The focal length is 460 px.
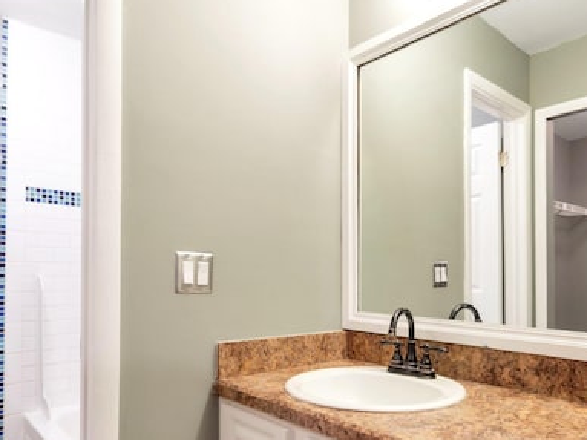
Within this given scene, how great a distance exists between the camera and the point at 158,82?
4.24 feet

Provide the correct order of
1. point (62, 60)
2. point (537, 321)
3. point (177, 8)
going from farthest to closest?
1. point (62, 60)
2. point (177, 8)
3. point (537, 321)

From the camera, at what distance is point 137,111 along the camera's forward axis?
4.10 feet

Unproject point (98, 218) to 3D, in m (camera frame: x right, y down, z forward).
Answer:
(-0.46, 0.00, 1.17)

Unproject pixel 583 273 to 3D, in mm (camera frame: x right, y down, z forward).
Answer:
(716, 132, 1072)

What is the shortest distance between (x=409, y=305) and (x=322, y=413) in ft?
2.07

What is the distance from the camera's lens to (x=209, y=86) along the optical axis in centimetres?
138

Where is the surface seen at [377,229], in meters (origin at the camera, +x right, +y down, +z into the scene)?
(0.31, 0.03, 1.64)

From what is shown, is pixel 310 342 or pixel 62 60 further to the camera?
pixel 62 60

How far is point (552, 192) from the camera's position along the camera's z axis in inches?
45.4

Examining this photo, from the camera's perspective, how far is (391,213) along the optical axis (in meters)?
1.62

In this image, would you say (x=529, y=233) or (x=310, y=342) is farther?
(x=310, y=342)

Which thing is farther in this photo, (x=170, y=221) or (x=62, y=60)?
(x=62, y=60)

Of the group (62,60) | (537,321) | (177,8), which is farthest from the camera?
(62,60)

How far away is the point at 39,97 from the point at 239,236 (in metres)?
1.93

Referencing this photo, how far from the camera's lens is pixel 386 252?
63.3 inches

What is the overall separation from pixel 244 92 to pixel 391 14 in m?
0.60

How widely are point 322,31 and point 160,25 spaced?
1.97ft

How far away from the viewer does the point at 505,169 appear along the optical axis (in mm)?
1284

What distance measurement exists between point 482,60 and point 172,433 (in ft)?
4.49

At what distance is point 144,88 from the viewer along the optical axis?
127cm

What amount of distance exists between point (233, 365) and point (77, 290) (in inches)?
69.4

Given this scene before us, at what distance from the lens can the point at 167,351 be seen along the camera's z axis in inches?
48.9
